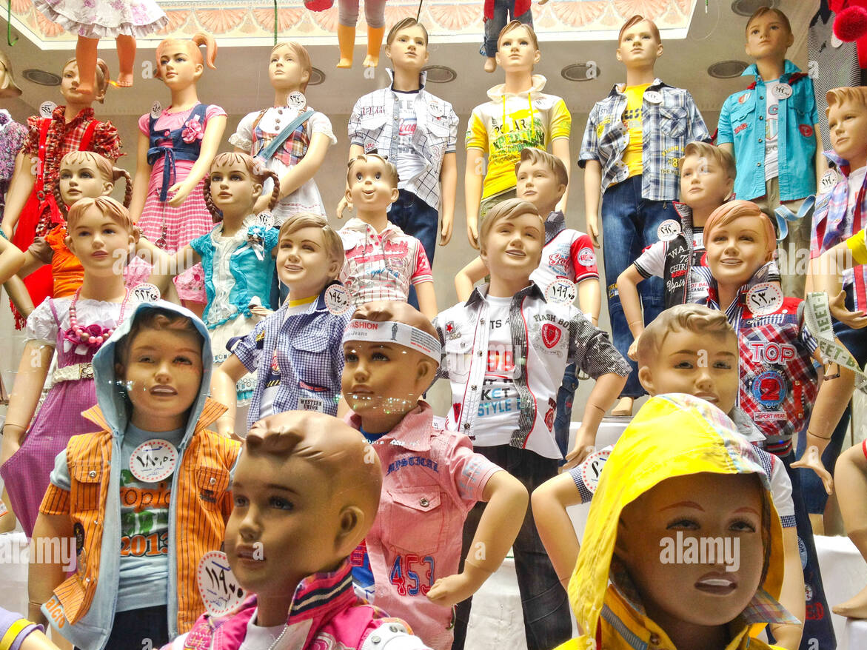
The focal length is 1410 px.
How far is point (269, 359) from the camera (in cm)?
262.8
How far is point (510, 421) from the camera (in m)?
2.50
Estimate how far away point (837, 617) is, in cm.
236.5
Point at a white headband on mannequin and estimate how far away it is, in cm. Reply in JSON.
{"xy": [394, 336], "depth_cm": 231.3}
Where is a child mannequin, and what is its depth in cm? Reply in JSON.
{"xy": [523, 396], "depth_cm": 253.1}
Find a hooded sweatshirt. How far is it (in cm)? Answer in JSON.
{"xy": [636, 640], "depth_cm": 188.6}
